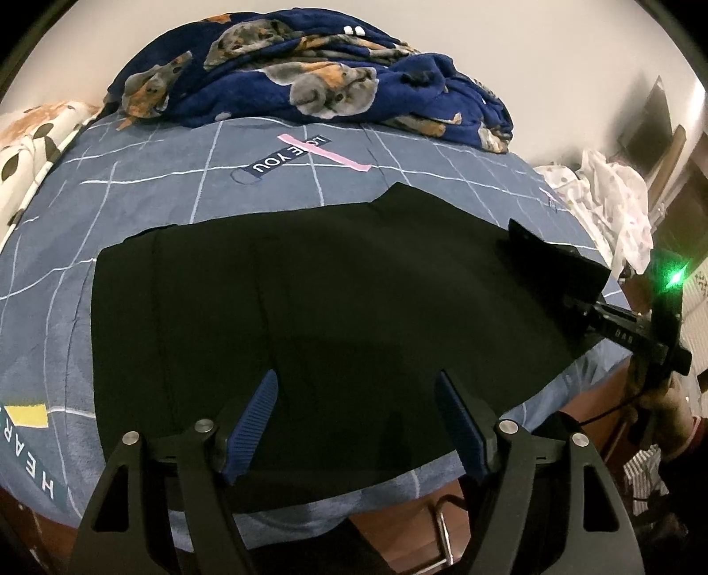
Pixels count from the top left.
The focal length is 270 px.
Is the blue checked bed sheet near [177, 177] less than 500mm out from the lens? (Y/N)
Y
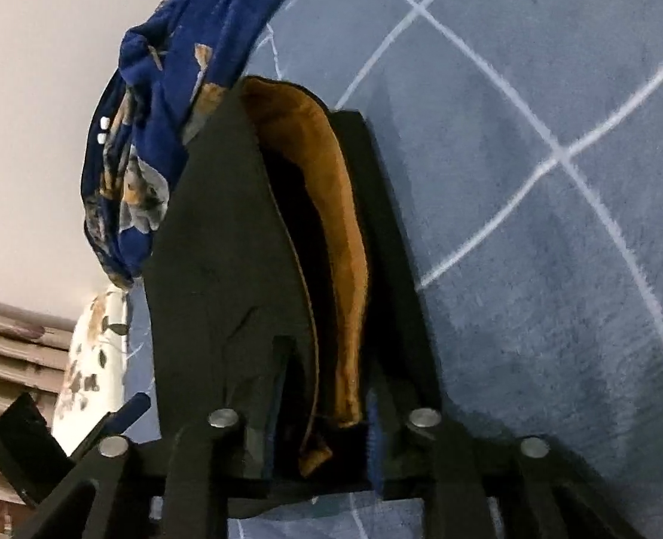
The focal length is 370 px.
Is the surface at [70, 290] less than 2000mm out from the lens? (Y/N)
Y
